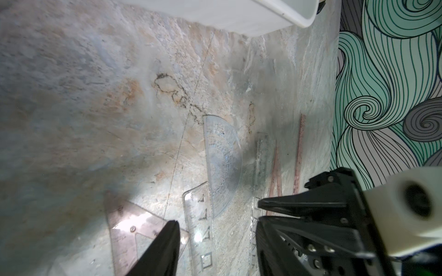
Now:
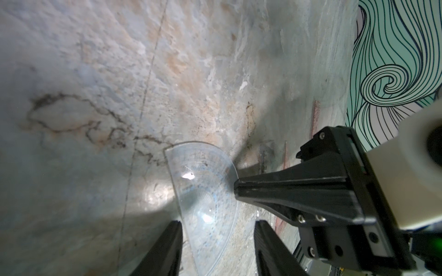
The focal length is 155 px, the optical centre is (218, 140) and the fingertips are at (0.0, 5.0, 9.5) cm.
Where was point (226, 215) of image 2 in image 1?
[232, 176]
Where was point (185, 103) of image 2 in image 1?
[215, 92]
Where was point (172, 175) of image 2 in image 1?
[204, 133]
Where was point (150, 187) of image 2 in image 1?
[193, 135]
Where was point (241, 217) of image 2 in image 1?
[242, 184]
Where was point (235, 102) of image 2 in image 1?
[243, 99]
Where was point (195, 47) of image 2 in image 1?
[223, 62]
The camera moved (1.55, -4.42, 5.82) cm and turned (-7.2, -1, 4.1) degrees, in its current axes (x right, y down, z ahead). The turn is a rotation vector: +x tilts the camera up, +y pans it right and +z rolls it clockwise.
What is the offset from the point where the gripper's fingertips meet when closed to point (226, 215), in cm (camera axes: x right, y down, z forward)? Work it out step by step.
Match in image 1: (232, 176)
Lens distortion: small
Without the rotation = (232, 176) rotated by (7.2, 1, -4.1) degrees = (236, 155)
Parallax in y = 155 - 215 = -60 px
Pixels from centre = 155 - 140 = 15 px
Depth = (focal length * move down - pixels from centre * move ahead) / parallax = (155 * (-4.42) - 15 * 5.82) / (-60) = (-685.1 - 87.3) / (-60) = -772.4 / (-60) = 12.9 cm
Right of the camera ≈ 0.7 cm
Down from the camera ≈ 5.9 cm
Offset = (right, down, depth) - fingertips = (0.7, 5.9, 12.9) - (0.0, 5.0, 9.5) = (0.7, 0.9, 3.4) cm
Between the fingers? no
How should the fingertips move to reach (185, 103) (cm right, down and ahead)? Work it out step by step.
Match in image 1: (215, 92)
Lens distortion: small, but non-square pixels can throw off triangulation
Estimated depth ≈ 9.2 cm
Right of the camera = (x - centre x) * depth / focal length = (185 - 218) * 9.2 / 155 = -2.0 cm
Down from the camera = (y - centre y) * depth / focal length = (103 - 140) * 9.2 / 155 = -2.2 cm
Offset = (right, down, depth) - fingertips = (-2.0, -2.2, 9.2) - (0.0, 5.0, 9.5) = (-2.0, -7.2, -0.3) cm
Between the fingers? no
